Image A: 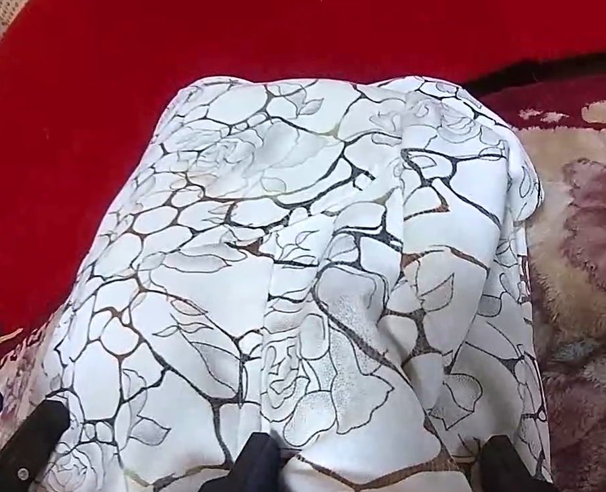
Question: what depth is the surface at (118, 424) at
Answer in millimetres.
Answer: 131

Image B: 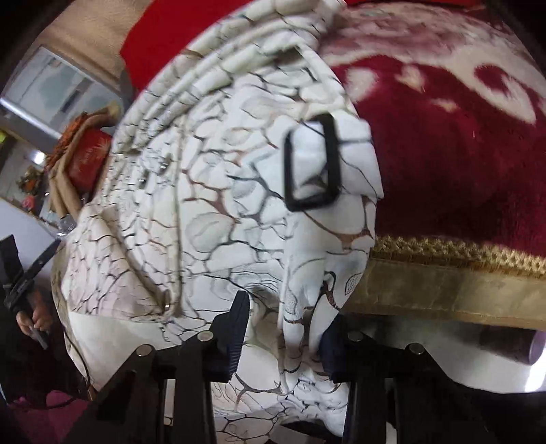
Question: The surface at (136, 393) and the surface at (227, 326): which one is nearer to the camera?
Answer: surface at (136, 393)

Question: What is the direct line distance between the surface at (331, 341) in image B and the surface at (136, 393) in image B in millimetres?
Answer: 70

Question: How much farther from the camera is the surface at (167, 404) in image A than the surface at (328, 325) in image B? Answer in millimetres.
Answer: 54

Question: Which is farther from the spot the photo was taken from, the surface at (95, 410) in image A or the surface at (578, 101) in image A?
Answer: surface at (578, 101) in image A

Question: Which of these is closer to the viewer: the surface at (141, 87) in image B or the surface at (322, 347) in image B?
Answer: surface at (322, 347) in image B

